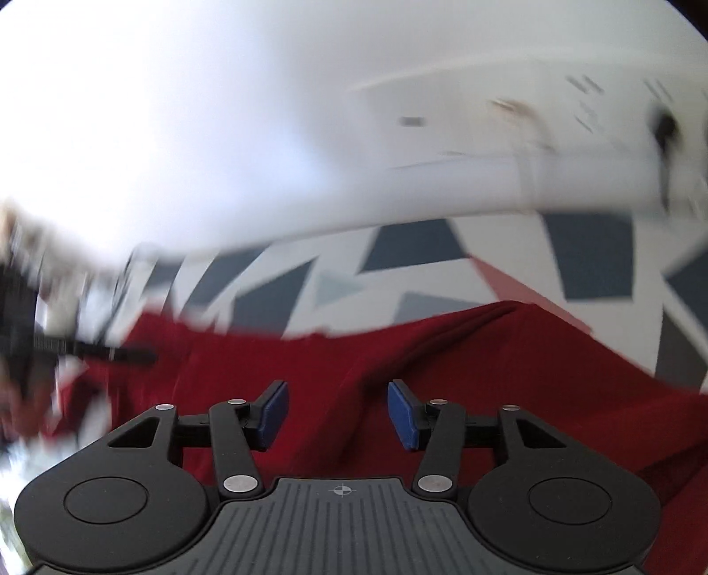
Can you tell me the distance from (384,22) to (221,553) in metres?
0.32

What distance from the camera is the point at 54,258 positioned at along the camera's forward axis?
0.69 meters

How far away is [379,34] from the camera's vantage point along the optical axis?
0.681 ft

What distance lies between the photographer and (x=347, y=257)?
34.9cm

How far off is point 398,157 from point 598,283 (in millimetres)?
212

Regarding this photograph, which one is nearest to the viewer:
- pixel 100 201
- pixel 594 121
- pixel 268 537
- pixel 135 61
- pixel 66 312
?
pixel 268 537

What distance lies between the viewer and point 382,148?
29.2 centimetres

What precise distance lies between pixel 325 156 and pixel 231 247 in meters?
0.22

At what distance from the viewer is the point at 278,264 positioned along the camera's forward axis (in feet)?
1.30

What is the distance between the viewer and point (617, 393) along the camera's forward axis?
148 millimetres

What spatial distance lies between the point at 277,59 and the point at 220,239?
283 mm

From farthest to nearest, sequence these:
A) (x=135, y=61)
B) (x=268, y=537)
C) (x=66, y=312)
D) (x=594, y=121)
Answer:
(x=66, y=312) → (x=135, y=61) → (x=594, y=121) → (x=268, y=537)

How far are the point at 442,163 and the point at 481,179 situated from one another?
0.04 meters

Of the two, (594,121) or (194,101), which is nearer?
(594,121)

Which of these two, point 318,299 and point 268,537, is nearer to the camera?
point 268,537

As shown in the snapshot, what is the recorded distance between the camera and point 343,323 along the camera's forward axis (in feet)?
0.95

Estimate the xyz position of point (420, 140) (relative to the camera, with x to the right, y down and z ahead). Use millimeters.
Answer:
(75, -152, 271)

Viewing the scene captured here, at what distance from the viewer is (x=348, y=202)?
0.36 metres

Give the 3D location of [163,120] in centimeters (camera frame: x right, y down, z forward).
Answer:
(-22.3, -23.8, 33.3)

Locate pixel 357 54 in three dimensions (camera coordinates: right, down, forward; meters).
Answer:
(0.017, -0.218, 0.227)

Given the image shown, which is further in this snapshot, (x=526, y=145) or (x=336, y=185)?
(x=336, y=185)

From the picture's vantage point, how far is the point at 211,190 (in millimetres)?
400

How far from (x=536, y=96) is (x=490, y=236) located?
0.14 meters
